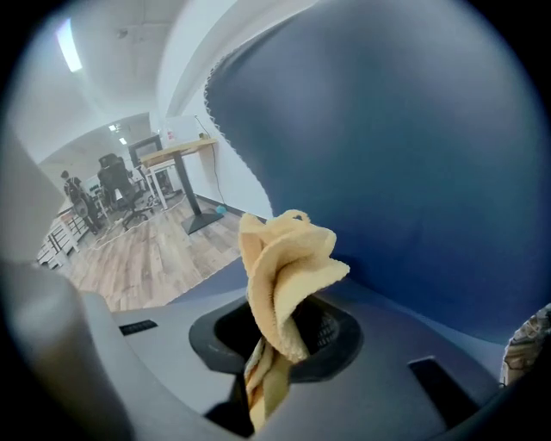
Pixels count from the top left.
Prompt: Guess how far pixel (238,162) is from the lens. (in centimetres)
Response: 86.1 centimetres

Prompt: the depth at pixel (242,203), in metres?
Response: 1.069 metres

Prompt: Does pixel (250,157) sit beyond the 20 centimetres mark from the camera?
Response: no

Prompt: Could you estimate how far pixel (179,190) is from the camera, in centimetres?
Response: 248.7 centimetres

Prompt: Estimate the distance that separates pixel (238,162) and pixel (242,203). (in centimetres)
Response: 34.4 centimetres

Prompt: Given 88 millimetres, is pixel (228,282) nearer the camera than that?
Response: no

